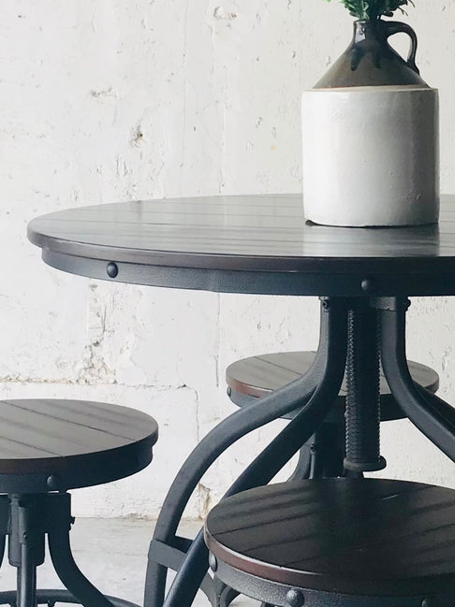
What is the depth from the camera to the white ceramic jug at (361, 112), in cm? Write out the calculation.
Opposite edges: (373, 20), (373, 229)
True size across the line of sight ~ 30.3 cm
Size in the image = 229 - 20 = 209 px
Focal length ~ 1270 px
Distance = focal length * true size / size in the image = 1270 * 30.3 / 209 = 184.1 cm
